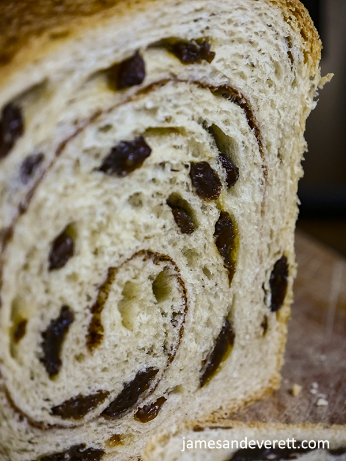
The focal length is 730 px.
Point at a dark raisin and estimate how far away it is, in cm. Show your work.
Position in the image: (55, 340)
Opposite edges: (49, 377), (65, 306)
Size in the image = sqrt((65 - 49)^2 + (377 - 306)^2) = 73 px
True size: about 1.7 cm
Distance from the camera = focal length * true size / size in the image = 730 * 1.7 / 73 = 17.0 cm
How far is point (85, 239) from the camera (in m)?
0.169
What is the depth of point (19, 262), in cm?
16.0
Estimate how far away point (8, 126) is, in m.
0.151
